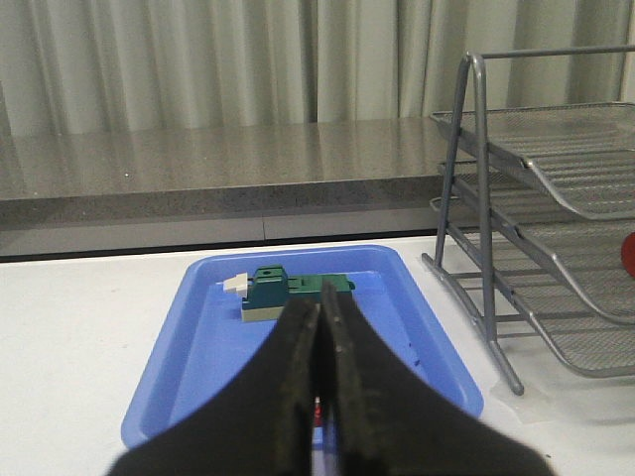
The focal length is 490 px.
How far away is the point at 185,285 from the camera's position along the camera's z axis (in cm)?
55.7

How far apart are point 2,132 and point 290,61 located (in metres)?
0.734

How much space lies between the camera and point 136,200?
698 millimetres

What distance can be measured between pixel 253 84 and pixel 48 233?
2.144 ft

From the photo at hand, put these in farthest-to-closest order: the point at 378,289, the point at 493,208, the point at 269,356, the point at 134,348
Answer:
the point at 378,289 → the point at 134,348 → the point at 493,208 → the point at 269,356

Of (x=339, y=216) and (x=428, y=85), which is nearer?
(x=339, y=216)

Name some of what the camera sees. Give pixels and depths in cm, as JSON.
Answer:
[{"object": "blue tray", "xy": [198, 357], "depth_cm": 46.8}]

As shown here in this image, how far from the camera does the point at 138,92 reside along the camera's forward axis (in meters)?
1.206

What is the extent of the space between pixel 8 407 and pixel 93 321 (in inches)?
5.39

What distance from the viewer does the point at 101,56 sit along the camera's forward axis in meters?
1.195

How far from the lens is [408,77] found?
1.268m

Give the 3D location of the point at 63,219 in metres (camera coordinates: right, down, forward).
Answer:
(-0.366, 0.005, 0.703)

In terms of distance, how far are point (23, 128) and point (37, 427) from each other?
1.022m

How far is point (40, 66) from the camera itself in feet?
3.907

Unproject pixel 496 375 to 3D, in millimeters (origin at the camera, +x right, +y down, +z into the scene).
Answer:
(156, 140, 430)

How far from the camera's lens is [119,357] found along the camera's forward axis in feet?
1.583

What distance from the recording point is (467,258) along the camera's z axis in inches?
25.48

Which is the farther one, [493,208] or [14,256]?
[14,256]
